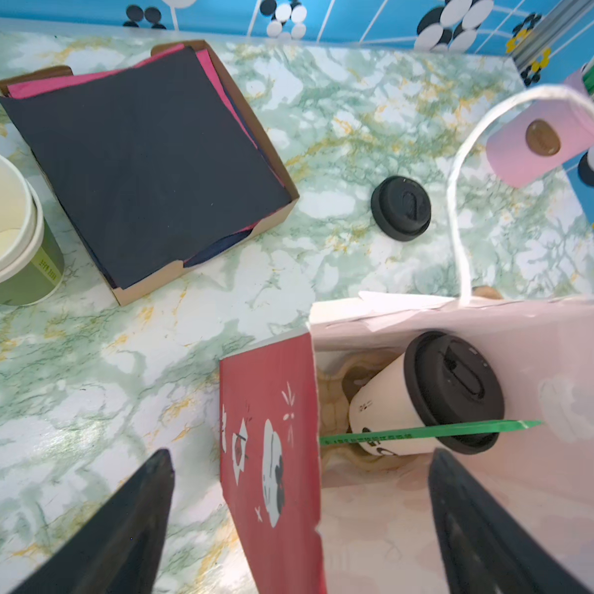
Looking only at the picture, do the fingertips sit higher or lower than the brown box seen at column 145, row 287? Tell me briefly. In the picture, the fingertips appear lower than the brown box seen at column 145, row 287.
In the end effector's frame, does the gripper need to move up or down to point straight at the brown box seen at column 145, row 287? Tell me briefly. It's down.
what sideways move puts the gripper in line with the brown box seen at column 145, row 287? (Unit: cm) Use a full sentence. For the fingers to line up with the brown box seen at column 145, row 287, the hand should shift 14.3 cm to the left.
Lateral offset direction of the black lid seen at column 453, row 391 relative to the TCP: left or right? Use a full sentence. To grasp the black lid seen at column 453, row 391, the jaws have to slide right.
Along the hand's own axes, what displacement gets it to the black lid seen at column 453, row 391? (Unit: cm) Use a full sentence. Move 11.9 cm to the right, 9.5 cm down and 12.5 cm forward.
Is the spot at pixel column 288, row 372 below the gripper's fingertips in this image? No.
